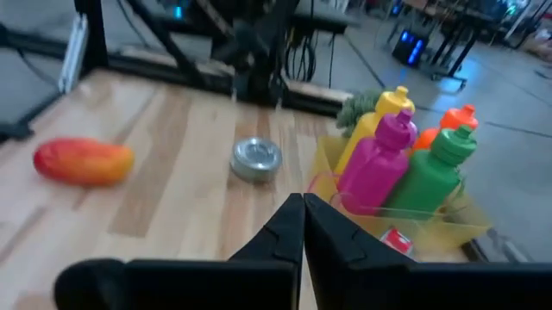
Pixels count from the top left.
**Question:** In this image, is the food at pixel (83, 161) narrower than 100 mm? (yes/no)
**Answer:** Yes

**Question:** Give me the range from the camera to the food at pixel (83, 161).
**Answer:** Approximately 362 mm

